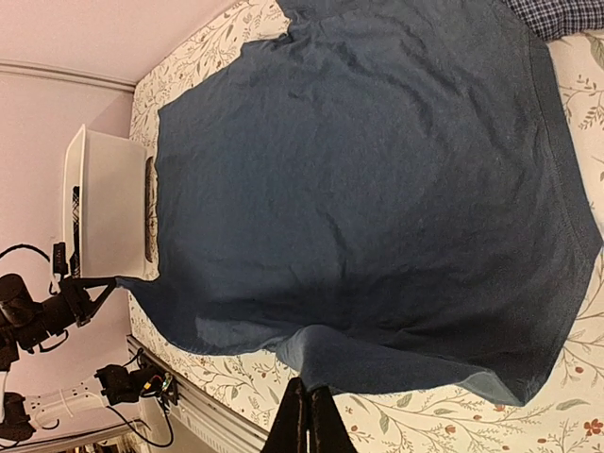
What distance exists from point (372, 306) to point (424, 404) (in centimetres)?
11.7

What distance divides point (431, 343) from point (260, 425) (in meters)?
0.323

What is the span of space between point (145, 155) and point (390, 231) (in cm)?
57.8

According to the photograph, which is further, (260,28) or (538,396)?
(260,28)

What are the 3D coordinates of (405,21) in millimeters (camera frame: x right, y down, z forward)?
(106, -213, 279)

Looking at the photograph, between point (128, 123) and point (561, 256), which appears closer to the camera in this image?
point (561, 256)

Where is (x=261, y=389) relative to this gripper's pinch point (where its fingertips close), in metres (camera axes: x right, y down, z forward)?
(-0.062, 0.187, 0.331)

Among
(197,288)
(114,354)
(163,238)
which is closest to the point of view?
(197,288)

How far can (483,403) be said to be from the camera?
23.3 cm

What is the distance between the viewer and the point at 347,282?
1.080 ft

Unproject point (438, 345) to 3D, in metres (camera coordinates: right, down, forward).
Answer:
(0.121, 0.109, 0.259)

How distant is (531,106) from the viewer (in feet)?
0.676

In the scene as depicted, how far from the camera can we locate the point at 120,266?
0.585 metres

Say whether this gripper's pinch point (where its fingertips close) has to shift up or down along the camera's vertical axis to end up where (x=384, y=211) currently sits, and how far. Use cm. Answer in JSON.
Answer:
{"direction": "up", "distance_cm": 6.5}

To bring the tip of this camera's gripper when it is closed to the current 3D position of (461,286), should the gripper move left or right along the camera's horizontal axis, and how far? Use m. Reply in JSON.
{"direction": "right", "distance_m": 0.135}

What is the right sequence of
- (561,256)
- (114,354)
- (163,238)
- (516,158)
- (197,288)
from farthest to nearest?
(114,354)
(163,238)
(197,288)
(516,158)
(561,256)

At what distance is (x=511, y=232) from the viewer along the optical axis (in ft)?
0.730

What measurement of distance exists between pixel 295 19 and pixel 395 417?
0.499 metres

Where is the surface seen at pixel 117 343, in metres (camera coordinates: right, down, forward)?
(-0.544, 0.348, 0.789)

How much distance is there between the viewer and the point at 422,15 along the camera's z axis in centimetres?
26.7

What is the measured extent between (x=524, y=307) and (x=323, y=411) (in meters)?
0.225

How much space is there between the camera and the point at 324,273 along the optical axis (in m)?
0.350

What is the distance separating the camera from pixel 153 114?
2.179 ft

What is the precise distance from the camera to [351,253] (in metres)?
0.327

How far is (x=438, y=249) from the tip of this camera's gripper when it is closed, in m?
0.212

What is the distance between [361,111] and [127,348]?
91.1 cm

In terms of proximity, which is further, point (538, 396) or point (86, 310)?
point (86, 310)
